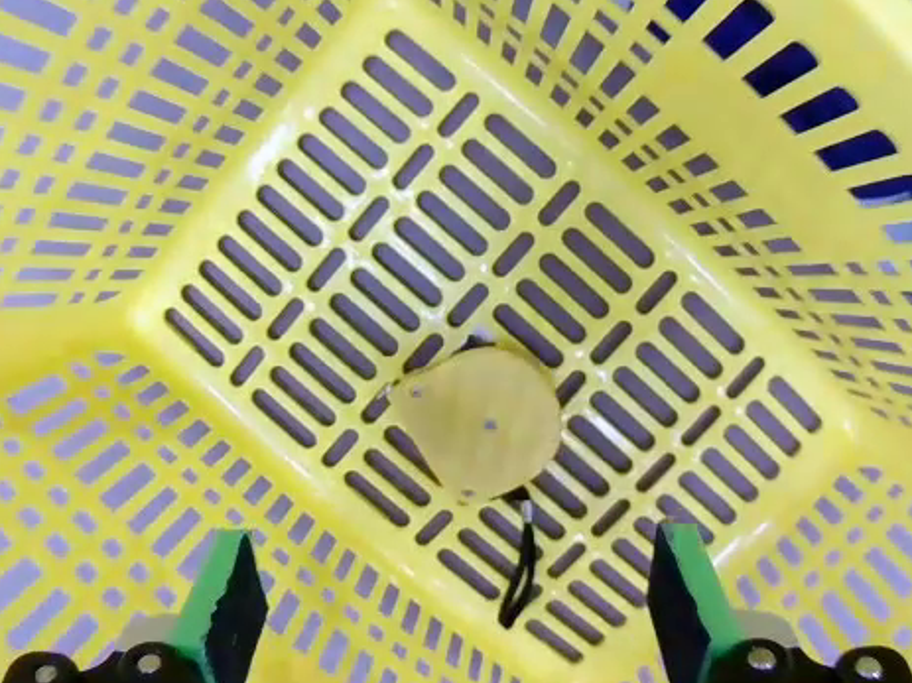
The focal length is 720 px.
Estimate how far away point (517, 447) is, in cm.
27.2
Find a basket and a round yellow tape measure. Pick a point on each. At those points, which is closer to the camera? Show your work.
Basket: at (52, 184), depth ≈ 19.4 cm
Round yellow tape measure: at (475, 418), depth ≈ 27.2 cm
Depths: 19.4 < 27.2
Closer to the camera: basket
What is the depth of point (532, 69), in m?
0.245
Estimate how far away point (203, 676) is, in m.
0.091
